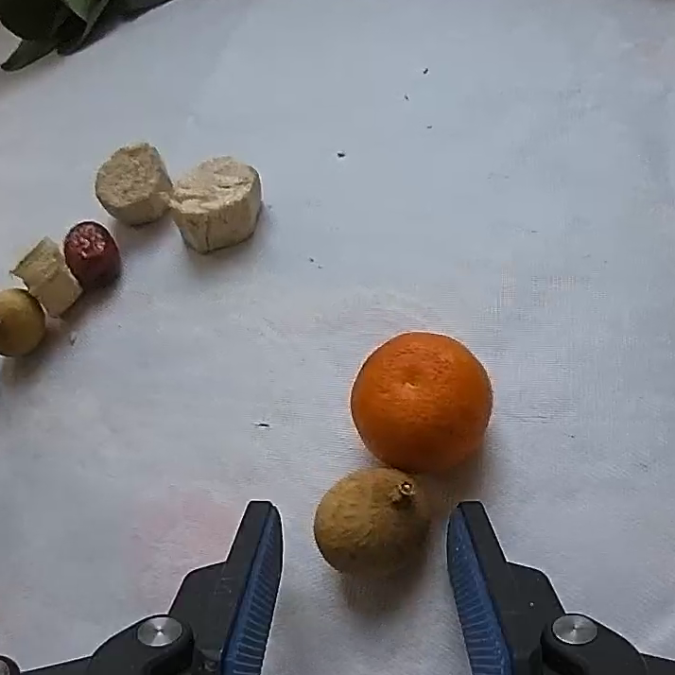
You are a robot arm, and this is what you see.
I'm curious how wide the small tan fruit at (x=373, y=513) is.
2.4 centimeters

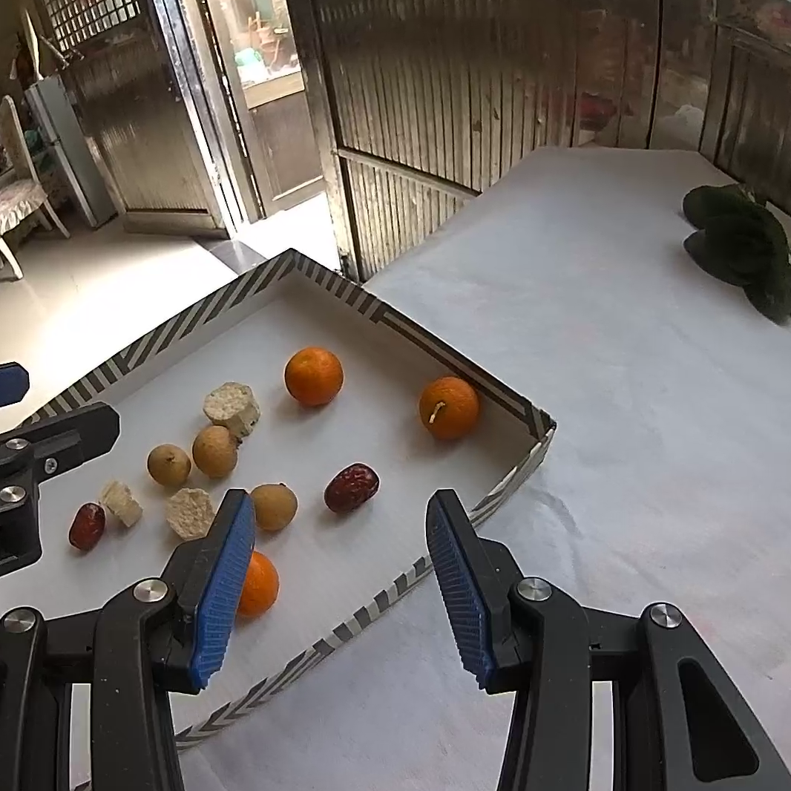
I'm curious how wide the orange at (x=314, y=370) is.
3.3 centimeters

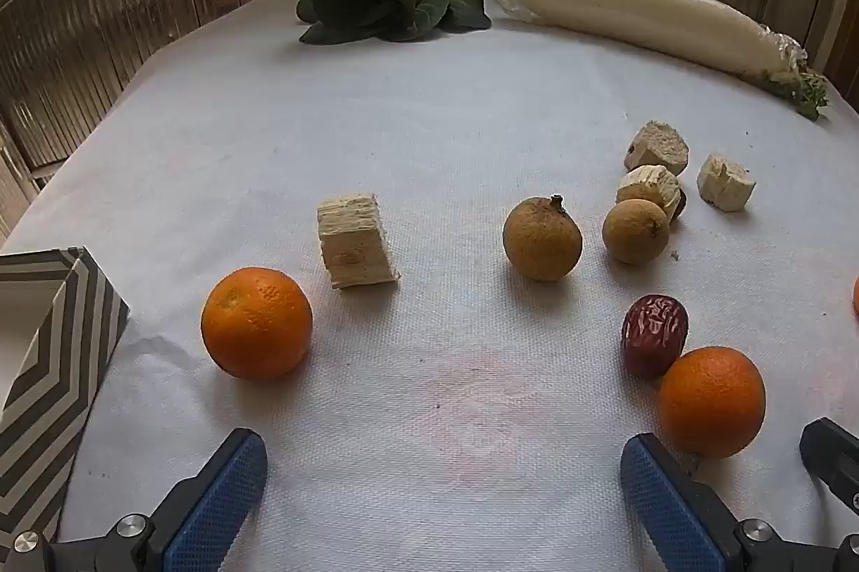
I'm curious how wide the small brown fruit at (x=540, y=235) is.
2.5 centimeters

